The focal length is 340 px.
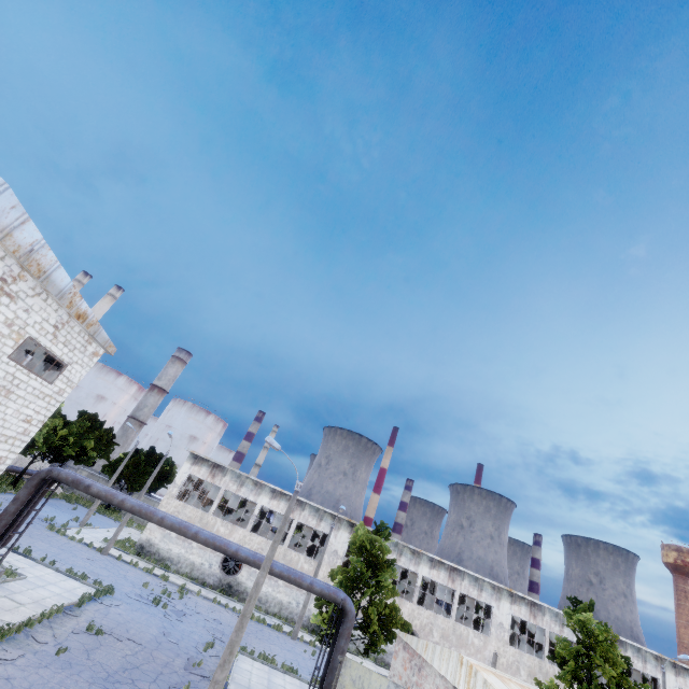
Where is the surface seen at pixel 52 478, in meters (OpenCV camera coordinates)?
(-14.77, 6.77, 17.41)

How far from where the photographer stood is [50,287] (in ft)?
42.5

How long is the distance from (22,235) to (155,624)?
2112 centimetres

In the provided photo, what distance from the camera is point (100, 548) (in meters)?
28.3

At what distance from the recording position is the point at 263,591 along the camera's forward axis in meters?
32.4

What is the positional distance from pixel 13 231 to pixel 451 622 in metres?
43.8

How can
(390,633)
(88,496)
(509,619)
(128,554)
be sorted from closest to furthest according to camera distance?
1. (390,633)
2. (128,554)
3. (509,619)
4. (88,496)

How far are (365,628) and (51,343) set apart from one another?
20126 mm

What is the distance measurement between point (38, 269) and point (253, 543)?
31.2 m

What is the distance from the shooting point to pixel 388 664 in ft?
103

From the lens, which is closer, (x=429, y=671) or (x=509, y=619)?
(x=429, y=671)

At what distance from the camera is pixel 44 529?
2812 cm

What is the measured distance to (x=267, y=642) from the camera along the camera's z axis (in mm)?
24578

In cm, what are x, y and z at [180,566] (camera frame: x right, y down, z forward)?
(-1531, 2073, 3212)

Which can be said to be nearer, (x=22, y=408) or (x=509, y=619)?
(x=22, y=408)

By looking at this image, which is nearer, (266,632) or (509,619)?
(266,632)

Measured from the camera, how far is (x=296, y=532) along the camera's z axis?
5966 cm

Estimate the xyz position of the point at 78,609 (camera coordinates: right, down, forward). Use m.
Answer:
(-13.31, 13.25, 17.20)

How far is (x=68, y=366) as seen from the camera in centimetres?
1580

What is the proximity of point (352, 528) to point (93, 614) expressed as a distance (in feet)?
77.6

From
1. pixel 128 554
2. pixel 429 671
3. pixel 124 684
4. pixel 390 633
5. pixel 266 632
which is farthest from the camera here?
pixel 128 554

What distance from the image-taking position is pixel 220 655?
758 inches

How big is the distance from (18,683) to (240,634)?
6.83 metres
